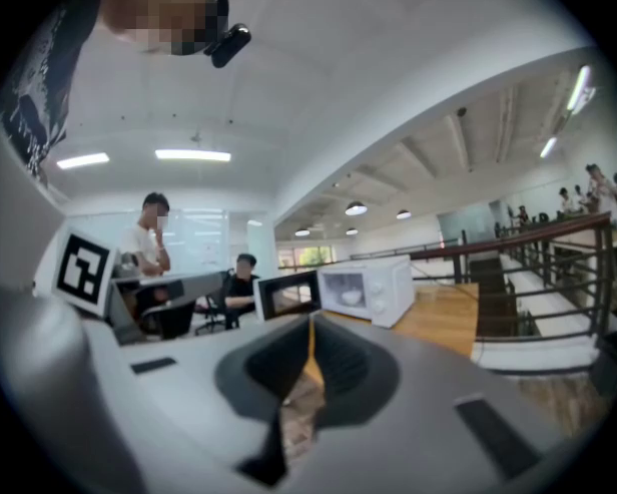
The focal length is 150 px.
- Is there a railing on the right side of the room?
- Yes, a railing with dark bars runs along the right side.
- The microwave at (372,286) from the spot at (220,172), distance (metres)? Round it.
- Approximately 4.0 m.
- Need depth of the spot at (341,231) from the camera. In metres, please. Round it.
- Approximately 6.4 m.
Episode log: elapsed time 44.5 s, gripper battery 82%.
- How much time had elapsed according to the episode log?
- 44.5 s
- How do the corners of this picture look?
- Dark, with a rounded fisheye vignette.
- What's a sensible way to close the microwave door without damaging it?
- Push the door gently by its edge and swing it along its hinge until it latches.
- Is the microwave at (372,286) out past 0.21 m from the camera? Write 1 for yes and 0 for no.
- 1
